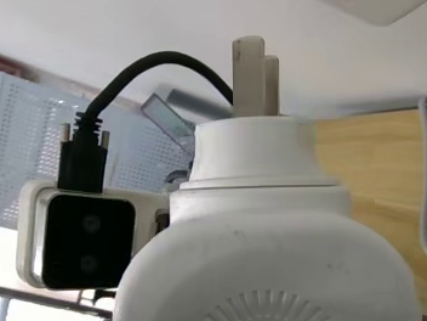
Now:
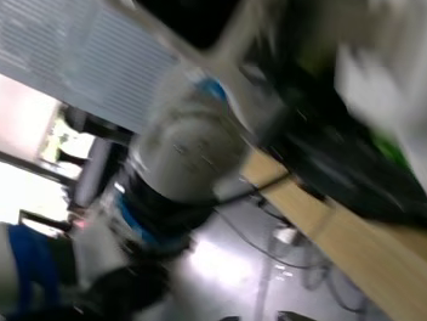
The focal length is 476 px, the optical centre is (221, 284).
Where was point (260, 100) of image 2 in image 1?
moved
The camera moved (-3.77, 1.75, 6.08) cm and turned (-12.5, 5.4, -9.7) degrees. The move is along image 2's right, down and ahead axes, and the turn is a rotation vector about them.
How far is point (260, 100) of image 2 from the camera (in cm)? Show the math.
In image 1: it moved, so can't triangulate
Depth by eye ≈ 14.6 cm
